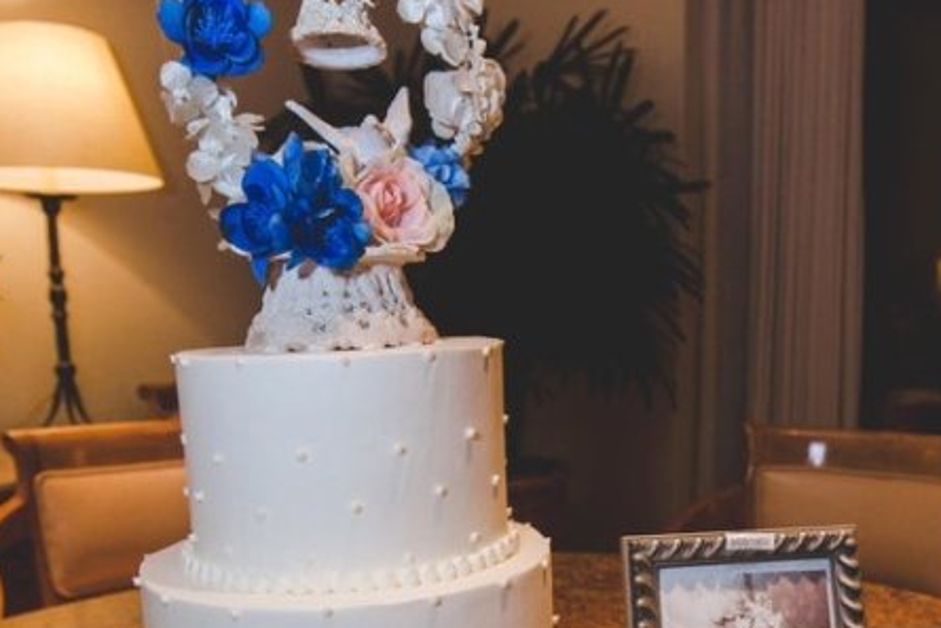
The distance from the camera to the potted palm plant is 210.4 cm.
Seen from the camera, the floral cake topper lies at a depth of 66.3 cm.
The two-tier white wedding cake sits 63.6 cm from the camera.
